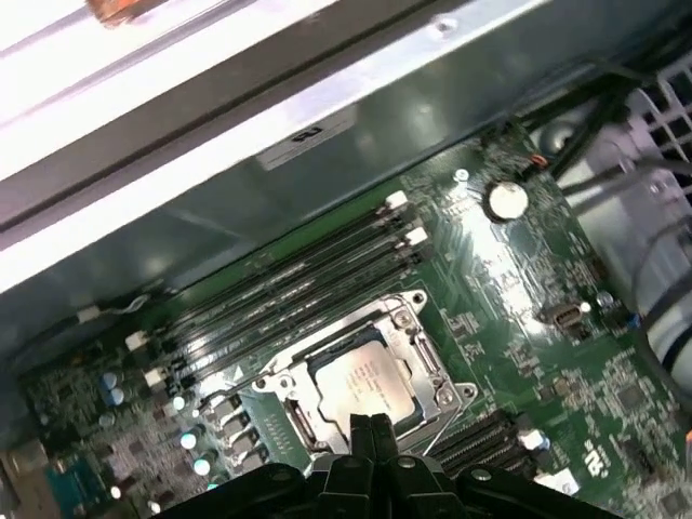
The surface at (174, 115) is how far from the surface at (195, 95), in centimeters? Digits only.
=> 0.5
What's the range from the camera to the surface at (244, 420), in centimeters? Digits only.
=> 22.3
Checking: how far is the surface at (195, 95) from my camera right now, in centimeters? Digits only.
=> 7.9
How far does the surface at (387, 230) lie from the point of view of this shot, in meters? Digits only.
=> 0.223
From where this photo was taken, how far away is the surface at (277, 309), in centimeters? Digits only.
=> 22.5
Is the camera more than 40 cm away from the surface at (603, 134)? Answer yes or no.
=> no
